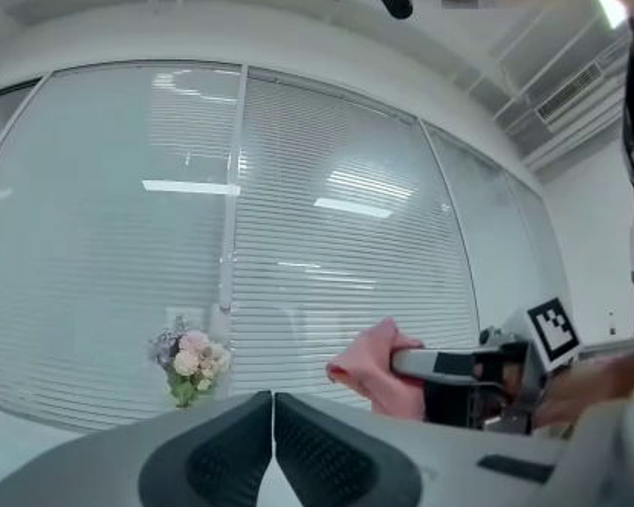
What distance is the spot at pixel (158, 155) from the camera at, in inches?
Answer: Roughly 26.1 in
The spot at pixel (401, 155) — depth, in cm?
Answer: Roughly 116.7 cm
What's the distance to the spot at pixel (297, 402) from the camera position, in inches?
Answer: Roughly 3.6 in
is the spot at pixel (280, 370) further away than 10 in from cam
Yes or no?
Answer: Yes
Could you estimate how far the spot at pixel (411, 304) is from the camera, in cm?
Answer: Roughly 85.1 cm
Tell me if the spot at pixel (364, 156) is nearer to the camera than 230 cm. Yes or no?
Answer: Yes
